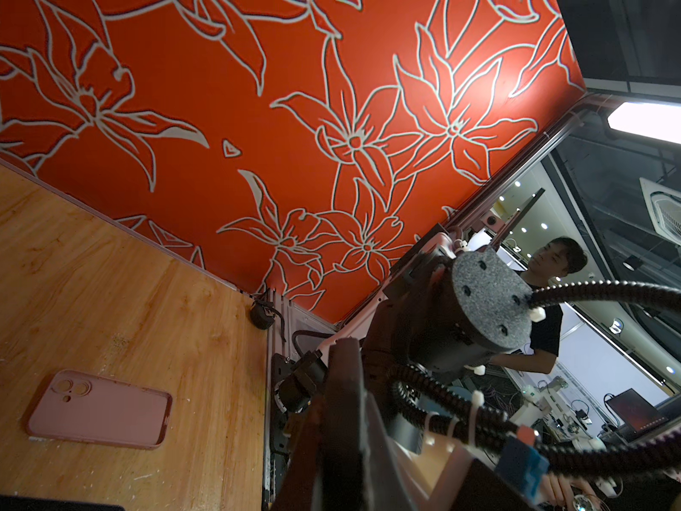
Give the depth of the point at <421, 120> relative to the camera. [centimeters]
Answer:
66.8 cm.
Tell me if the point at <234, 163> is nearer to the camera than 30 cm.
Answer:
Nope.
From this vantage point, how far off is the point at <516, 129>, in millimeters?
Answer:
723 mm.
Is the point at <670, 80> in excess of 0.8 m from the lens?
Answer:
Yep.
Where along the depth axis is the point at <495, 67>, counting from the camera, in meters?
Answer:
0.634 m.
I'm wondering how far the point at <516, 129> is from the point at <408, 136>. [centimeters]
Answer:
28.4 cm.
